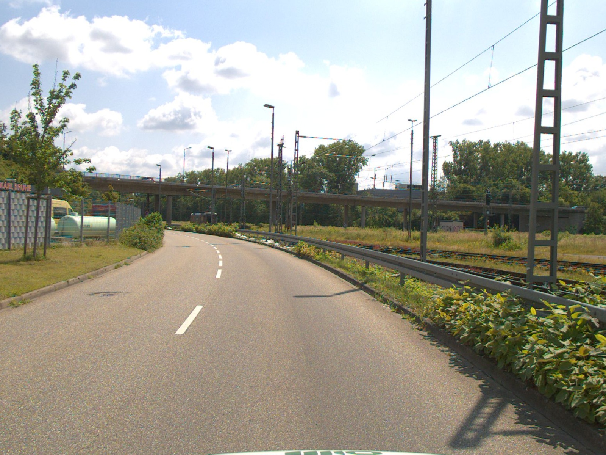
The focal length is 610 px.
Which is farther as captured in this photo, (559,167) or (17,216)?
(17,216)

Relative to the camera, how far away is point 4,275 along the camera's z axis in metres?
14.2

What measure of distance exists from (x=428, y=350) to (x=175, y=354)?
3.05 meters

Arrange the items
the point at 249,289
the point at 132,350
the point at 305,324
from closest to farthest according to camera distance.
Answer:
the point at 132,350, the point at 305,324, the point at 249,289

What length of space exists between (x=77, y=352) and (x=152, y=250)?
77.0ft

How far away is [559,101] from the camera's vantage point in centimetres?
862

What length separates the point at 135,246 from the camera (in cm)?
2987

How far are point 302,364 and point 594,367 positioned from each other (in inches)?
122

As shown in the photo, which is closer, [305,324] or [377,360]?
[377,360]

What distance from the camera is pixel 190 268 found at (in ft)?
67.0

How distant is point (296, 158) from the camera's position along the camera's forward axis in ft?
132

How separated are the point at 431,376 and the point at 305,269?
44.7ft

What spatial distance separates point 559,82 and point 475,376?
4.49 m

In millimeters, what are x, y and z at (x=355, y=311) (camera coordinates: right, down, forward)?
(932, 1410, 10822)

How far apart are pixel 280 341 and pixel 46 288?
7.42 m

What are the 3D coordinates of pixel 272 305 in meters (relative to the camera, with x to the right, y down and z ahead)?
(-0.58, 1.40, 11.57)

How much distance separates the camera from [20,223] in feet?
76.0

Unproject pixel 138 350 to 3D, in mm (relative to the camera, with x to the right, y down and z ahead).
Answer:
(-2033, 1439, 7543)

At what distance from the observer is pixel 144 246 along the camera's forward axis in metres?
30.1

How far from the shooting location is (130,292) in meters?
13.5

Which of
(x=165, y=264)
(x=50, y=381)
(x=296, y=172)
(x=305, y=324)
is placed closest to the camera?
(x=50, y=381)

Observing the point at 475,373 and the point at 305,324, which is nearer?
the point at 475,373

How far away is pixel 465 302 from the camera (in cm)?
796
